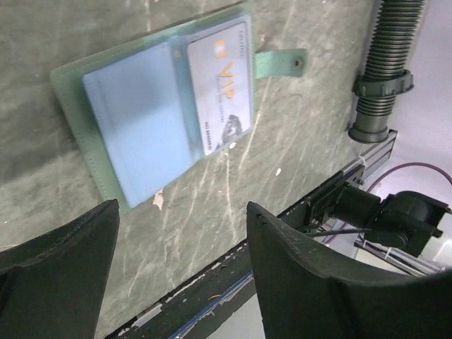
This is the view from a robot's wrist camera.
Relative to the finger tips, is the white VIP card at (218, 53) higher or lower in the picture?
higher
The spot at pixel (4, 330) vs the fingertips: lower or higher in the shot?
lower
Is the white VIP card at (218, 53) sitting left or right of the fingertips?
right
